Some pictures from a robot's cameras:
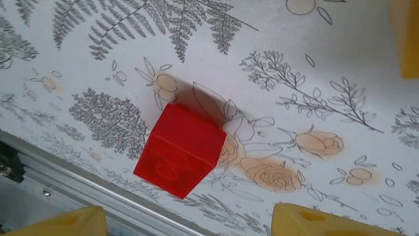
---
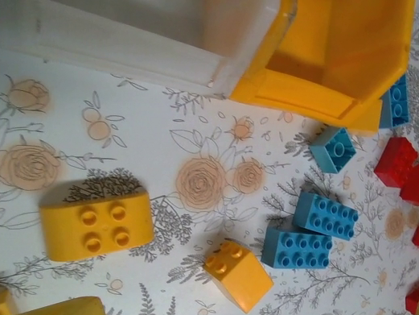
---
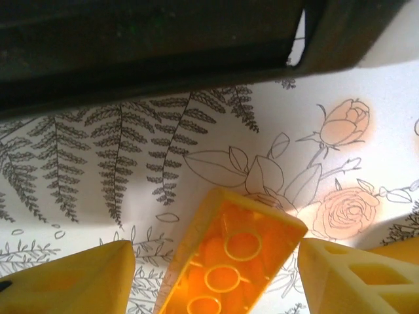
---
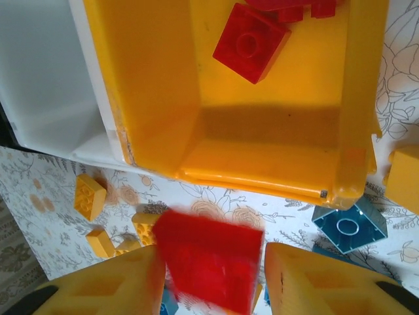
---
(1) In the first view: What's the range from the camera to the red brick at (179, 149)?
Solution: roughly 12.4 cm
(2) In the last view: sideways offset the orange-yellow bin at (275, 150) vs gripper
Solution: 4.4 cm to the right
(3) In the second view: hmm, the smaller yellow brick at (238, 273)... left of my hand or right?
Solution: left
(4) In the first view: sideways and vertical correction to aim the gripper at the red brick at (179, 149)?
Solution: 0.3 cm to the left, 0.3 cm up
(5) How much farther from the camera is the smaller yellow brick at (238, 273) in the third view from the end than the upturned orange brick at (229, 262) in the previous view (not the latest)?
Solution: 13.8 cm
